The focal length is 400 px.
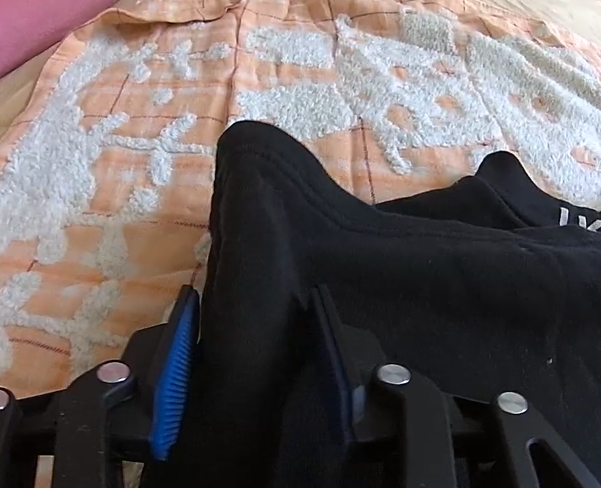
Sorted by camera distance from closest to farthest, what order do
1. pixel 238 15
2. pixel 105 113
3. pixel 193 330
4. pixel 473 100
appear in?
pixel 193 330 < pixel 105 113 < pixel 473 100 < pixel 238 15

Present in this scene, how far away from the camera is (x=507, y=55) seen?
0.884ft

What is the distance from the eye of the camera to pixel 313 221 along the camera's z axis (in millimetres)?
141

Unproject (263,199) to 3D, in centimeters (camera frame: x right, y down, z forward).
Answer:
(-1.2, -1.4, 12.9)

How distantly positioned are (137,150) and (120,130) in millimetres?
22

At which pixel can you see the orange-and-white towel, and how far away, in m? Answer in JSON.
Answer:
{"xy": [121, 152], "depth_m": 0.201}

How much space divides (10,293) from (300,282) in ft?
0.432

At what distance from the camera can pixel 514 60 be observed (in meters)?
0.268

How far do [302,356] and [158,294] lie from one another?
74 millimetres

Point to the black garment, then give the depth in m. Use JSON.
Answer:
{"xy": [480, 282], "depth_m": 0.134}

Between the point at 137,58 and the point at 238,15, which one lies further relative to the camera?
the point at 238,15

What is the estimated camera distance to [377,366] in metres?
0.083

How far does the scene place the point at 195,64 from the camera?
24.9 centimetres

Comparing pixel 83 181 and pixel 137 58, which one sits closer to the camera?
pixel 83 181

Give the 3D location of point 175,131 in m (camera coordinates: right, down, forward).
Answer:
(-0.070, -0.063, 0.211)

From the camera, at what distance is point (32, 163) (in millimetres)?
193

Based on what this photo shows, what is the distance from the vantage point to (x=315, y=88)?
0.241 meters

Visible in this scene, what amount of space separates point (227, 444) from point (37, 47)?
13.94 inches

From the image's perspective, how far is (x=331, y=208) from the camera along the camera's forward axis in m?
0.147
